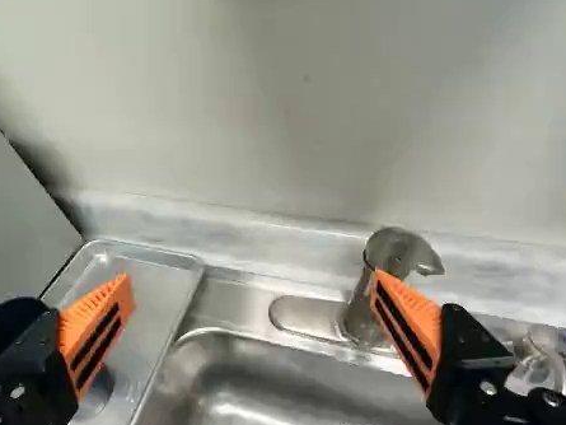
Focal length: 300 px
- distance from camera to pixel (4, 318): 0.281 m
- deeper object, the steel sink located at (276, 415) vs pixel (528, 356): The steel sink located at (276, 415)
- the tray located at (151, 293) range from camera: 0.469 m
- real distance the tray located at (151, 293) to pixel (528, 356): 0.510 m
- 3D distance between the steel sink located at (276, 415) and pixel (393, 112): 0.513 m
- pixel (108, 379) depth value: 0.366 m
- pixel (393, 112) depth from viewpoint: 0.327 m
